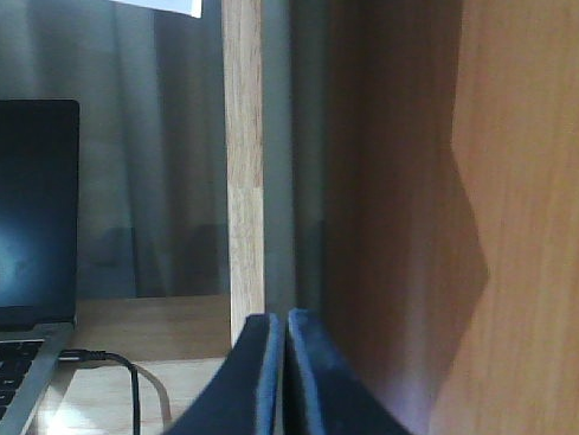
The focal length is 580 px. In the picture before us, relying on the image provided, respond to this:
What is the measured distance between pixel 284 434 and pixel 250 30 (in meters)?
0.204

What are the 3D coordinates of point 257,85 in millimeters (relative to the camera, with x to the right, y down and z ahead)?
(-15, -63, 278)

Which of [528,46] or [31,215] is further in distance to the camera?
[31,215]

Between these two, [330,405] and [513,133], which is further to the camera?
[513,133]

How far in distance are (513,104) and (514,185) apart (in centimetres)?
4.1

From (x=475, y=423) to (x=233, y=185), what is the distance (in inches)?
8.21

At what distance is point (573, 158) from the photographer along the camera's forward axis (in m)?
0.259

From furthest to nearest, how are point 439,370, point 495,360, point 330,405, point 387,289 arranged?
point 387,289 > point 439,370 > point 495,360 > point 330,405

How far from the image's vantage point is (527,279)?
29.7 cm

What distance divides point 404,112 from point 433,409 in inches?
8.59

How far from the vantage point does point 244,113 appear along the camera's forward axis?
0.281m

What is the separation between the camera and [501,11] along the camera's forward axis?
30.8 centimetres

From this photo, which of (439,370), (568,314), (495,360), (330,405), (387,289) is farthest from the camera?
(387,289)

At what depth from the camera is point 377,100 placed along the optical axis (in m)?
0.509

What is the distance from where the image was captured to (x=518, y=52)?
11.56 inches

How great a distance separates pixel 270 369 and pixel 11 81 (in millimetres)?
609

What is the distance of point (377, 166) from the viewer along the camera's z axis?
0.513 meters

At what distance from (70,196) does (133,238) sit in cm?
13.9

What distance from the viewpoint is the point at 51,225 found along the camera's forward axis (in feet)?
1.798

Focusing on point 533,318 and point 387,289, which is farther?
point 387,289

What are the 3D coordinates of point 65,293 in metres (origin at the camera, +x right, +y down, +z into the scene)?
(-0.208, 0.070, 0.543)

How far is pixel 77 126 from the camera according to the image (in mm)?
568

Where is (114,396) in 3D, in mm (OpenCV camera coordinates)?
(-137, 140, 459)
